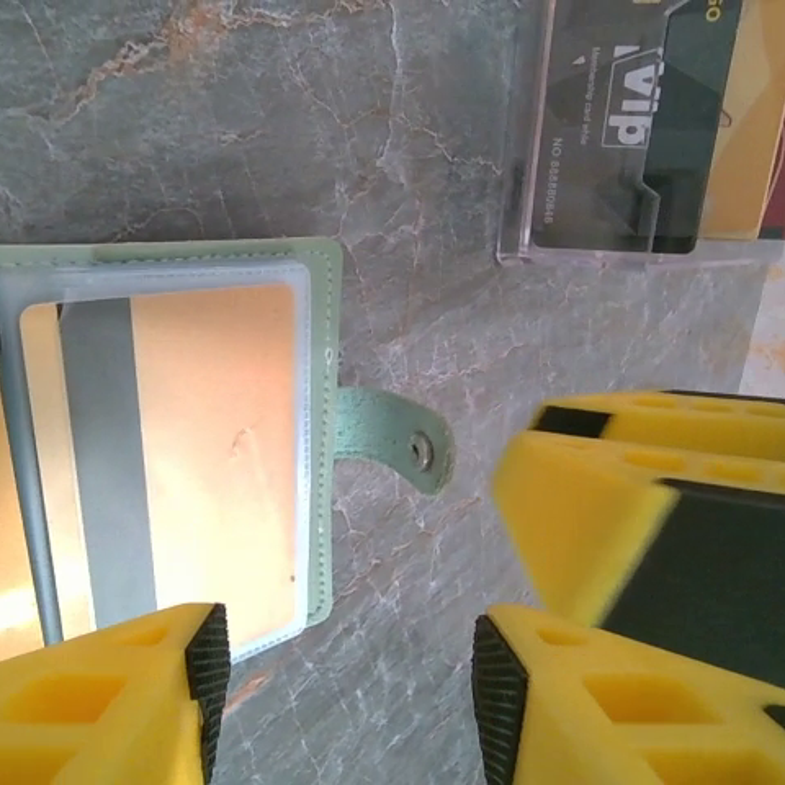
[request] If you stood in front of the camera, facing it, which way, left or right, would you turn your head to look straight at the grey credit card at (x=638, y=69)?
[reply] Left
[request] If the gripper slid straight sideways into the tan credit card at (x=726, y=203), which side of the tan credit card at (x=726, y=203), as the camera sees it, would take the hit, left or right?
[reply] Left
